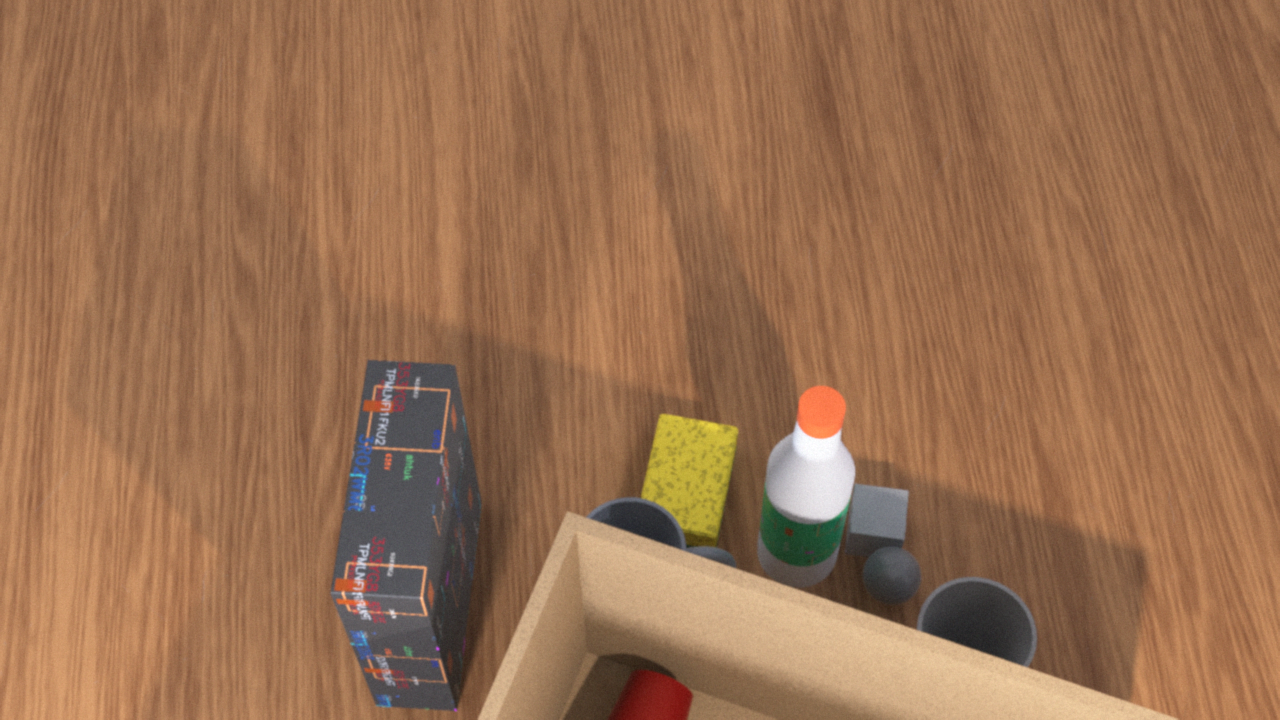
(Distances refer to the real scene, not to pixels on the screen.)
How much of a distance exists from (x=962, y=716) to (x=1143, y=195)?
1.817 feet

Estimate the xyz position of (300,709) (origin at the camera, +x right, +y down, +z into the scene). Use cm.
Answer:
(-24.4, 25.1, 130.9)

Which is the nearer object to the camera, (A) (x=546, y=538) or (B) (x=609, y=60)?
(A) (x=546, y=538)

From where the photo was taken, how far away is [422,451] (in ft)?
3.84

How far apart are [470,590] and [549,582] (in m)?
0.24

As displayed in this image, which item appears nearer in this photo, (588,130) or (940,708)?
(940,708)

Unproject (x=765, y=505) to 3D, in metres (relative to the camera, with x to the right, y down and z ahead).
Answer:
(0.088, 0.102, 1.281)

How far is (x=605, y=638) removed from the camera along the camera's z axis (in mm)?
1287

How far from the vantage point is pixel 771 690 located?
4.116ft

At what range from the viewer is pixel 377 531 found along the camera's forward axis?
3.747ft

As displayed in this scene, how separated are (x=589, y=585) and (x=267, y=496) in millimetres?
314

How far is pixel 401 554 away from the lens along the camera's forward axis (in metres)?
1.13

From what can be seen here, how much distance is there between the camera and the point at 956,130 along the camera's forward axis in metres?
1.56

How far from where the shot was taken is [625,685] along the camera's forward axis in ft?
4.17

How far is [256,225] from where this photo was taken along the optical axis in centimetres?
151.4

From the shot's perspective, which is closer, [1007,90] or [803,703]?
[803,703]

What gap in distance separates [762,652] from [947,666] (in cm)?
14.1
